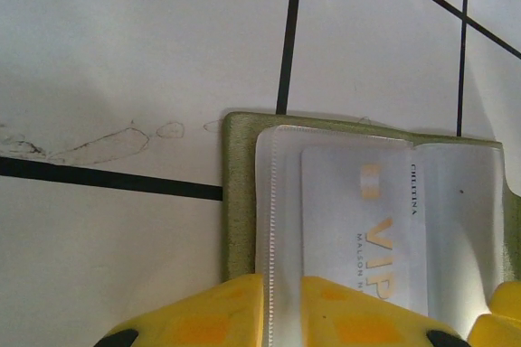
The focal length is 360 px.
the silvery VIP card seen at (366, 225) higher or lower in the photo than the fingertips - higher
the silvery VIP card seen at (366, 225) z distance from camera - 5 inches
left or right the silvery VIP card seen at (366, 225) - right
